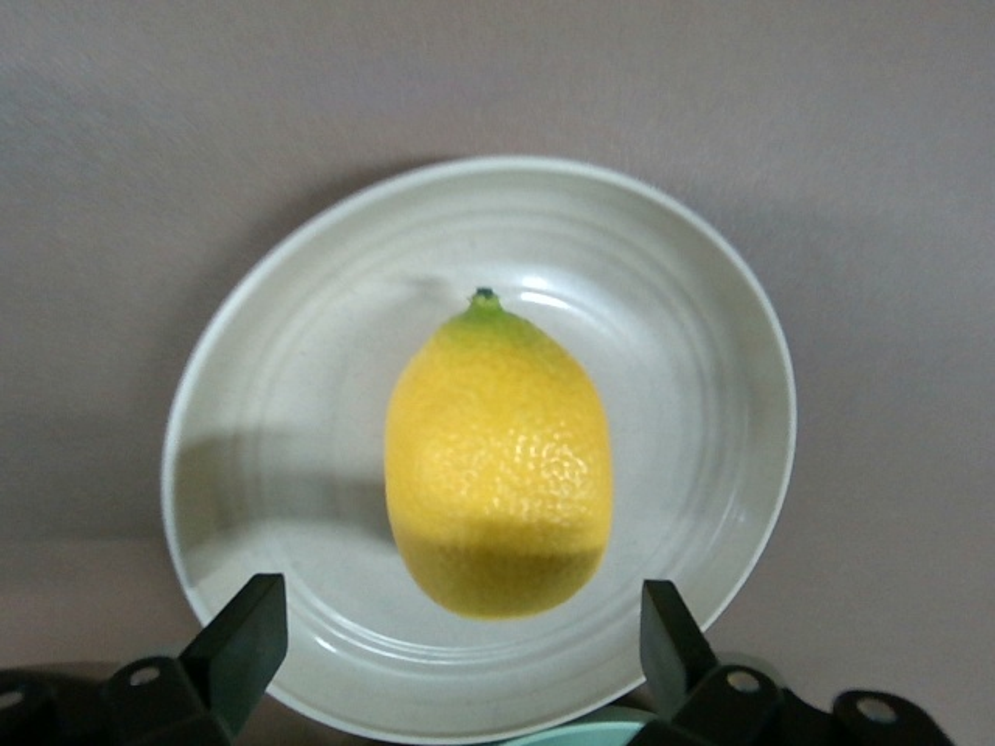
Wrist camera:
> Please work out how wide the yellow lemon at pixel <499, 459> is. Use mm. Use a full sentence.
The physical width of the yellow lemon at pixel <499, 459> comes out to 59 mm.
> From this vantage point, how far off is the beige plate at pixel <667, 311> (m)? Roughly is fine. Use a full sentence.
The beige plate at pixel <667, 311> sits 0.19 m from the camera.
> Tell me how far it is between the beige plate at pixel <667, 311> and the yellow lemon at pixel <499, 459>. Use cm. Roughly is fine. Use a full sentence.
The yellow lemon at pixel <499, 459> lies at a distance from the beige plate at pixel <667, 311> of about 9 cm.
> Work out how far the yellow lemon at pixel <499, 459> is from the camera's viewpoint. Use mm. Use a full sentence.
The depth of the yellow lemon at pixel <499, 459> is 140 mm.
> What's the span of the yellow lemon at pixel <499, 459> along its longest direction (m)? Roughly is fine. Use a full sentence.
The true length of the yellow lemon at pixel <499, 459>, not its pixel size, is 0.08 m.
